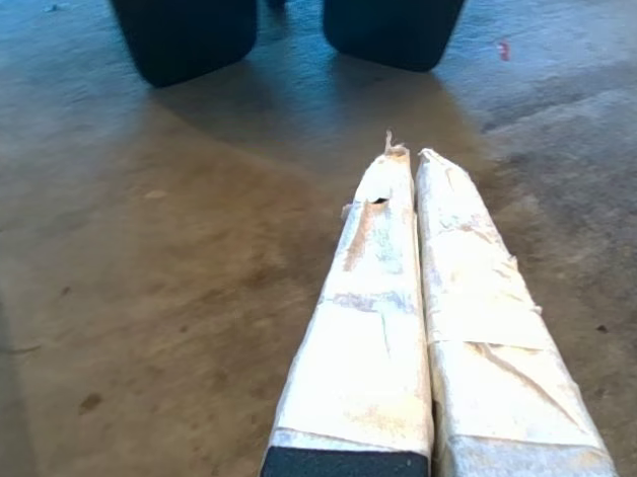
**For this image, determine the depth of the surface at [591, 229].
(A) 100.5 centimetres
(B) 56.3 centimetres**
A

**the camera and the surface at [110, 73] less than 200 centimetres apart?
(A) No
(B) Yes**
B

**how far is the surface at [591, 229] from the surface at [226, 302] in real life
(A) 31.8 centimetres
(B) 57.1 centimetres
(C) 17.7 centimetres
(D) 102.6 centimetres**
B

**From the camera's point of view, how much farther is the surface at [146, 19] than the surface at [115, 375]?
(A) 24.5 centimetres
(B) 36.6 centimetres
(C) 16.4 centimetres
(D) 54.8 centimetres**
A

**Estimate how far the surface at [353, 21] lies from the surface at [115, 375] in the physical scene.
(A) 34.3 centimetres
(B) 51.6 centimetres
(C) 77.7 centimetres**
C

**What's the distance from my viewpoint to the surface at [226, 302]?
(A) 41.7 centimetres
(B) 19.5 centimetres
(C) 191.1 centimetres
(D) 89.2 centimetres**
D

